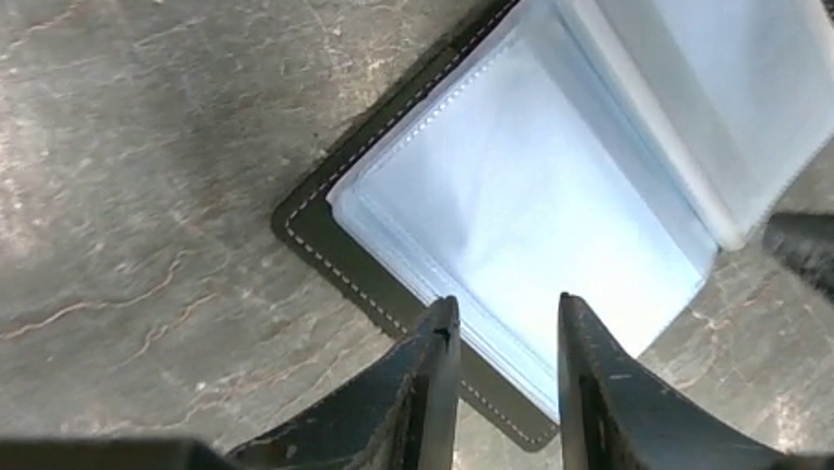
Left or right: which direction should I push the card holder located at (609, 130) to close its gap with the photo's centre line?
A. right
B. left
B.
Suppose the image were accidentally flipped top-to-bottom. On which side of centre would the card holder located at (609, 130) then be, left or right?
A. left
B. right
B.
